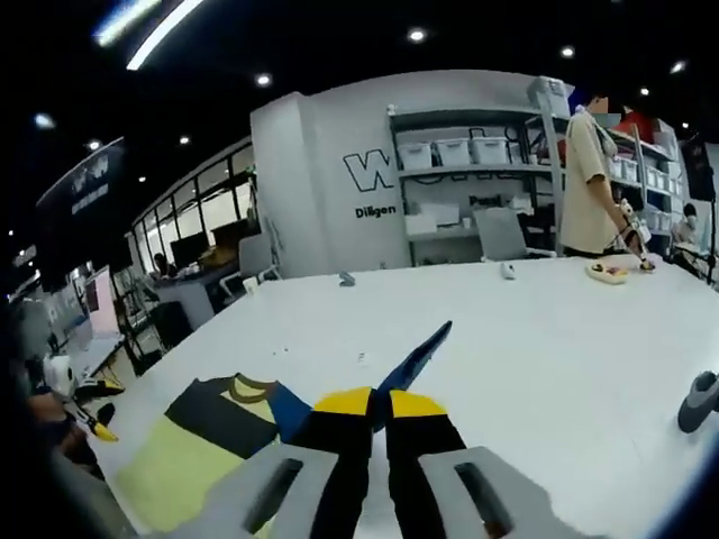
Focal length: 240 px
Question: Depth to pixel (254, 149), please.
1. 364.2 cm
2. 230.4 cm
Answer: 2

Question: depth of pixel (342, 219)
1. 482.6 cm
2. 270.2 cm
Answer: 2

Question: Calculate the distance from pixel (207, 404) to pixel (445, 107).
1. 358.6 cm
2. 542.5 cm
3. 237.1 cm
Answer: 3

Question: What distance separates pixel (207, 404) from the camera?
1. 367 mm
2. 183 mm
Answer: 1

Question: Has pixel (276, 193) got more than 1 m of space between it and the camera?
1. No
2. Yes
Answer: 2

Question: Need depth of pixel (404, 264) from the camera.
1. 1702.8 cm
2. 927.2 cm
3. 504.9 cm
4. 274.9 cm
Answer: 4

